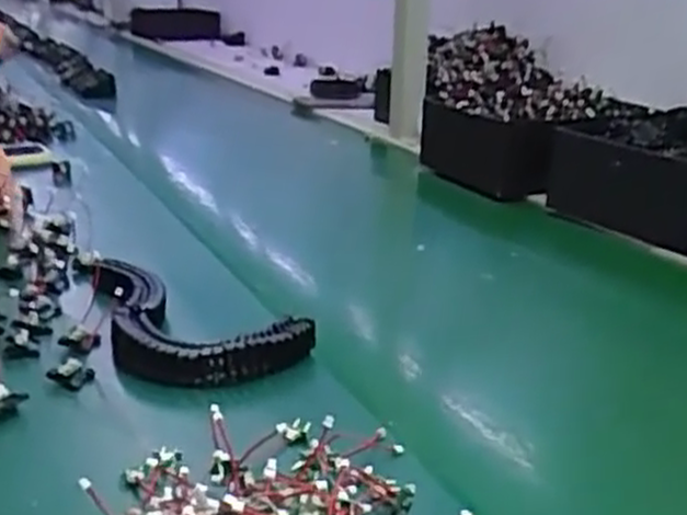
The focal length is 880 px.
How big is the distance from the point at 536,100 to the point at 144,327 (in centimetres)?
78.6

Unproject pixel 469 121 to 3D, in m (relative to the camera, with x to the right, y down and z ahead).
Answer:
(0.156, -0.169, 1.098)

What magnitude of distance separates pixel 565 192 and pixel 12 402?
0.721 m

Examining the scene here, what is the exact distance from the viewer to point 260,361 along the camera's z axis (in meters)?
0.549

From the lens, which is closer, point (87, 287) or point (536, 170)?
point (87, 287)

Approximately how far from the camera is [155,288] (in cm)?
61.8

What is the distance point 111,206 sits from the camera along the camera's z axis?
112.6 centimetres

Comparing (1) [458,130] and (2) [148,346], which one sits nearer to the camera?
(2) [148,346]

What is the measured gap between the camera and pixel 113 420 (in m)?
0.518

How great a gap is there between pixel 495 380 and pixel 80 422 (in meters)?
0.743

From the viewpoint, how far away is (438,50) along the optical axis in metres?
1.542

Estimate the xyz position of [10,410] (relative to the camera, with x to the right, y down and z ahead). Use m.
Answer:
(-0.192, 0.088, 0.499)

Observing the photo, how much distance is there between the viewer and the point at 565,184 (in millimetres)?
1030

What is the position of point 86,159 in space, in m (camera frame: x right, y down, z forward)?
(-0.325, -0.124, 1.096)

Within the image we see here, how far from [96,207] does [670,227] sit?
2.298ft

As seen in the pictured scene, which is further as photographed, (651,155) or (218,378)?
(651,155)

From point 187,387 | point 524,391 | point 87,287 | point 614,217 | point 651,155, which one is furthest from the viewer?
point 524,391

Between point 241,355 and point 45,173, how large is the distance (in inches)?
21.71

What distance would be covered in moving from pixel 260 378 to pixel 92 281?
210 millimetres

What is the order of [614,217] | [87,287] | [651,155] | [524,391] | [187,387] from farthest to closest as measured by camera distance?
[524,391], [614,217], [651,155], [87,287], [187,387]

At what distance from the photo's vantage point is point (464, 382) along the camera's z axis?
1.179 metres

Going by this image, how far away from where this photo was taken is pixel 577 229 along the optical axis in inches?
41.95

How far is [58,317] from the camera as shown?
63.4 cm
